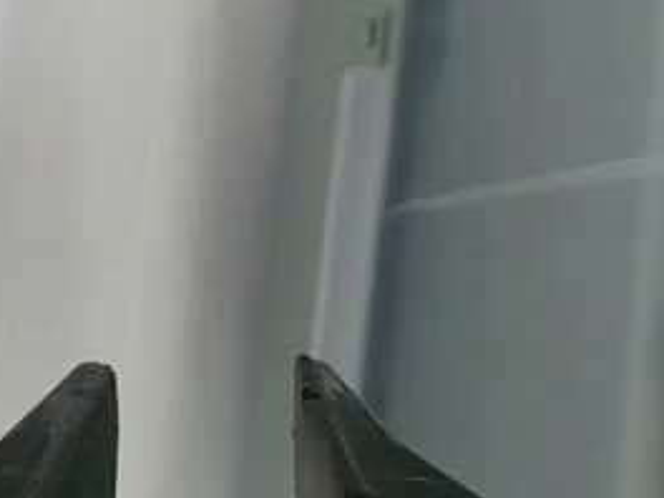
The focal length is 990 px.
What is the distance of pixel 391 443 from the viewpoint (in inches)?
4.58

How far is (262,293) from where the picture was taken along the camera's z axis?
14.36 inches

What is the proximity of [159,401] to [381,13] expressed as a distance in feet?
0.515

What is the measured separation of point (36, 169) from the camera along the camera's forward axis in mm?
332

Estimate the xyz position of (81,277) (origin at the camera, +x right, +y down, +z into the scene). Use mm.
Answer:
(-88, 10, 336)

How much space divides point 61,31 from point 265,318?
12.7 centimetres

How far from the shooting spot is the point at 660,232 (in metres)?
0.211

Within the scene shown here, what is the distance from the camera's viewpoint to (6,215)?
326 millimetres

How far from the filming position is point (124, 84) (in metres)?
0.348

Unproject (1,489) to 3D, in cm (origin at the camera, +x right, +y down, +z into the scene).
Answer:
(-3.2, 2.3, 9.2)

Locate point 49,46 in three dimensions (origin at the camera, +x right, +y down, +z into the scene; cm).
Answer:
(-10.0, -7.2, 33.7)

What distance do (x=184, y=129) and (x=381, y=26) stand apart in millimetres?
109

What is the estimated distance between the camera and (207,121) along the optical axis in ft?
1.182

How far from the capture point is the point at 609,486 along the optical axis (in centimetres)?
20.0

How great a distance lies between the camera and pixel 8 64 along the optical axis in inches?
13.02
